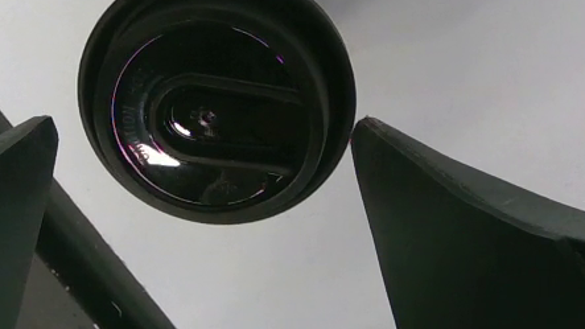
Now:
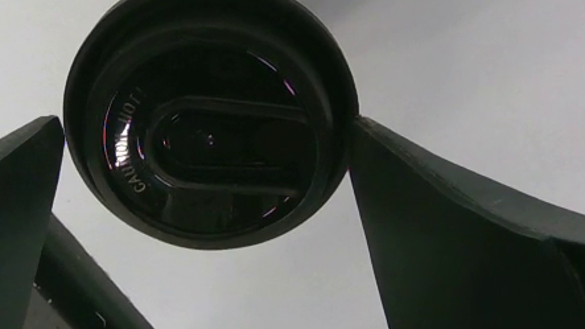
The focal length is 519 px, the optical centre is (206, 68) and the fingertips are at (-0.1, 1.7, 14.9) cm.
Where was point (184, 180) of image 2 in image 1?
[186, 153]
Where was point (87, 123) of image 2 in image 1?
[97, 96]
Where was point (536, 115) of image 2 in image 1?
[546, 114]
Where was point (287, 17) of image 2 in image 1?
[289, 4]
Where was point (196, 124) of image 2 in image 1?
[198, 100]
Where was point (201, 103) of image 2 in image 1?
[204, 81]
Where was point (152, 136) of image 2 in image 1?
[157, 110]
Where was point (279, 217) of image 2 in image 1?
[272, 194]
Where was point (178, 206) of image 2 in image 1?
[180, 178]
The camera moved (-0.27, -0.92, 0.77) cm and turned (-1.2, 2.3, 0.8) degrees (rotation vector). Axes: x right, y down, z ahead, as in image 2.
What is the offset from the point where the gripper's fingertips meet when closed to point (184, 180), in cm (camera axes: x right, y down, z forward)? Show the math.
Match in image 1: (186, 153)
Lens distortion: small
With the camera's turn undone = (186, 153) rotated by (1.2, -2.3, -0.8) degrees = (166, 142)
Parallax in y = 142 - 180 = -38 px
Pixels from centre = 142 - 68 = 74 px
Depth = (focal length × move down - pixels from centre × move ahead) / parallax = (519 × (-0.92) - 74 × 0.77) / (-38) = (-477.48 - 56.98) / (-38) = -534.46 / (-38) = 14.1 cm
Right of the camera = (x - centre x) × depth / focal length = (184 - 206) × 14.1 / 519 = -0.6 cm
Down from the camera = (y - centre y) × depth / focal length = (180 - 68) × 14.1 / 519 = 3.0 cm
Offset = (right, down, depth) - fingertips = (-0.6, 3.0, 14.1) - (-0.1, 1.7, 14.9) = (-0.5, 1.3, -0.8) cm
Between the fingers? yes
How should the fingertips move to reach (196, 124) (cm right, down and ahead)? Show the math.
Match in image 1: (198, 100)
Lens distortion: small
With the camera's turn undone = (198, 100) rotated by (1.2, -2.3, -0.8) degrees = (178, 89)
Parallax in y = 89 - 124 = -35 px
Pixels from centre = 89 - 68 = 21 px
Depth = (focal length × move down - pixels from centre × move ahead) / parallax = (519 × (-0.92) - 21 × 0.77) / (-35) = (-477.48 - 16.17) / (-35) = -493.65 / (-35) = 14.1 cm
Right of the camera = (x - centre x) × depth / focal length = (196 - 206) × 14.1 / 519 = -0.3 cm
Down from the camera = (y - centre y) × depth / focal length = (124 - 68) × 14.1 / 519 = 1.5 cm
Offset = (right, down, depth) - fingertips = (-0.3, 1.5, 14.1) - (-0.1, 1.7, 14.9) = (-0.2, -0.2, -0.8) cm
Between the fingers? yes
